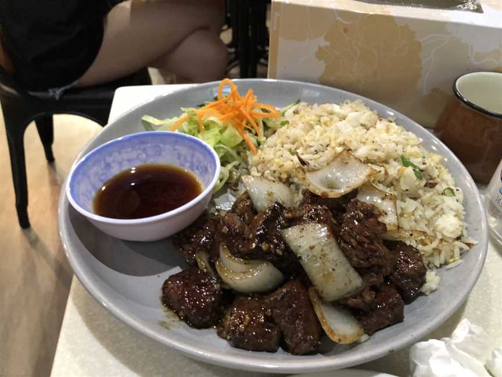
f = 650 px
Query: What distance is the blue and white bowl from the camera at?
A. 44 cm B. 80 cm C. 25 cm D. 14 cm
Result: A
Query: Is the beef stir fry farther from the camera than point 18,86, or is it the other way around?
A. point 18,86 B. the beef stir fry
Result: A
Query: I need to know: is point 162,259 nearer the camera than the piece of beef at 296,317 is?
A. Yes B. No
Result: B
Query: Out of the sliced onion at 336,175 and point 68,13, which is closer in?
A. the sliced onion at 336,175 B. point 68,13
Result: A
